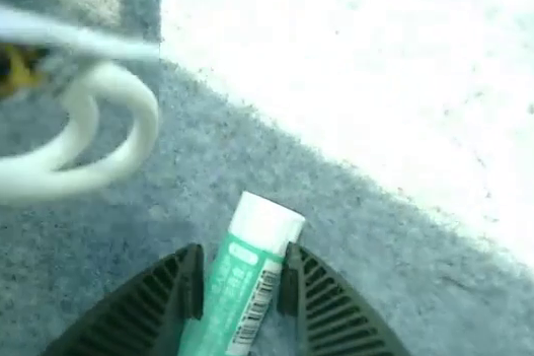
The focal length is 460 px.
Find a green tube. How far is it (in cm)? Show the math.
Location: (239, 319)
Opposite edges: (205, 296), (262, 321)
Apparent size = √((262 - 205)² + (321 - 296)²) = 62 px
True size ≈ 1.8 cm
Depth = focal length · true size / apparent size = 460 · 1.8 / 62 = 13.4 cm
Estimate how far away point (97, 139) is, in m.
0.157
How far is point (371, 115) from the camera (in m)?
0.140
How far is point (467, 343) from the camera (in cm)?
12.9
